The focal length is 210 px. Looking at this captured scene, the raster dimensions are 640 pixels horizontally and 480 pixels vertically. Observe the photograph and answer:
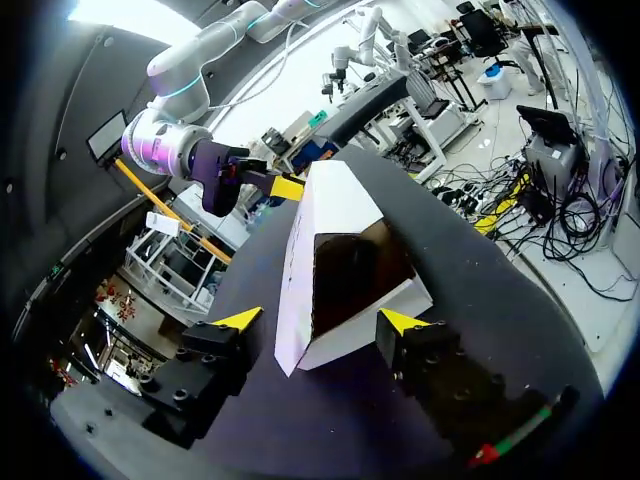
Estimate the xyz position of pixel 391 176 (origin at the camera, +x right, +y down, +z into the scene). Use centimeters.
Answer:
(11.0, -9.2, 31.3)

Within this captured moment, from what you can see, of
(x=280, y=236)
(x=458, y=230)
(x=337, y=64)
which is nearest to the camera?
(x=458, y=230)

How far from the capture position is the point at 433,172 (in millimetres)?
1457

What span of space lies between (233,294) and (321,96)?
4.637 m

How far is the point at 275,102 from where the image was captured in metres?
3.922

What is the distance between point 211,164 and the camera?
261 mm

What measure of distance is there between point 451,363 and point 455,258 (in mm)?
109

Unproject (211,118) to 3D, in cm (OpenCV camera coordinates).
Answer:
(-245.8, -259.7, 373.1)

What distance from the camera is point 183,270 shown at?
2.763m

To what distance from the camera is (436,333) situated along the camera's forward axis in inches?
3.08

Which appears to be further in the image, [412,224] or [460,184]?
[460,184]

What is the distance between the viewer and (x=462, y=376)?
0.169 ft

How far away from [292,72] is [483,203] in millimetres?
4572

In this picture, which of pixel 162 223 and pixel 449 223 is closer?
pixel 449 223

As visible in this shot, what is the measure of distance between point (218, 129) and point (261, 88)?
4.571 ft

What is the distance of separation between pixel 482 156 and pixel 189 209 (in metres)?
4.479

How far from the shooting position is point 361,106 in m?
1.167

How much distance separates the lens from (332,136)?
120.5cm

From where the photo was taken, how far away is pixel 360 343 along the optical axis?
15.9cm

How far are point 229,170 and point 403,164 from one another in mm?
1861

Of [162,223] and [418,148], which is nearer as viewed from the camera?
[162,223]

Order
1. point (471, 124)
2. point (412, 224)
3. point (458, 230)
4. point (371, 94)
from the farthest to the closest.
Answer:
point (471, 124) > point (371, 94) > point (412, 224) > point (458, 230)

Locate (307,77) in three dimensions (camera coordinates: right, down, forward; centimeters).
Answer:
(-30.8, -342.3, 366.4)
